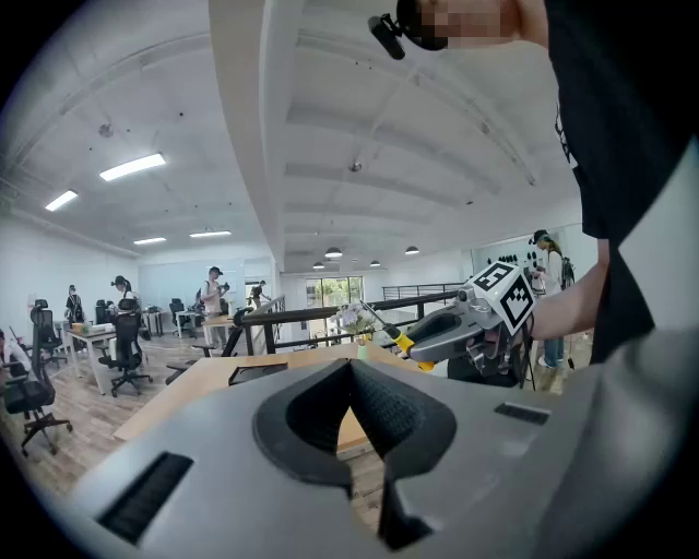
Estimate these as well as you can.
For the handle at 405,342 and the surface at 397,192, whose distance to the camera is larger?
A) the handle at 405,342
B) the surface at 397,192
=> B)
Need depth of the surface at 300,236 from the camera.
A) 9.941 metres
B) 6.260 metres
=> B)
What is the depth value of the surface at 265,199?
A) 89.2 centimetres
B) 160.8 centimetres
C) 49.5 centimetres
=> B)
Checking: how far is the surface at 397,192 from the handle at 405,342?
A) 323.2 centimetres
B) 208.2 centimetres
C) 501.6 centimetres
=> C)
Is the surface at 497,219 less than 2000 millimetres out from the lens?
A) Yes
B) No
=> B)
